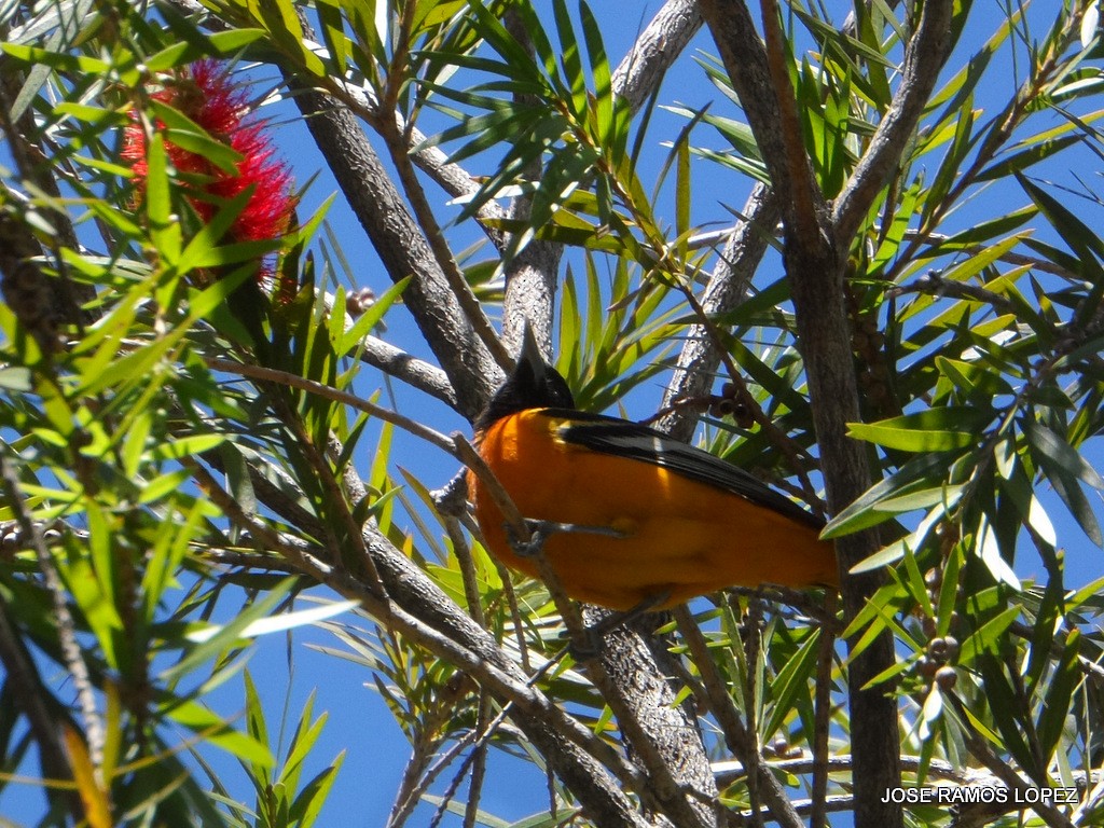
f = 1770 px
The camera is separated from the green leaf at pixel (926,429) by 49.6 cm.
The vector from the thick branch at pixel (399,245) to the surface at (280,23) has a length of 15.0 cm.
In the depth comparison of the red bottlebrush flower at pixel (236,133) and the thick branch at pixel (399,245), the closer one is the red bottlebrush flower.
Given the surface at (530,287) and the surface at (280,23), the farther one from the lens is the surface at (530,287).
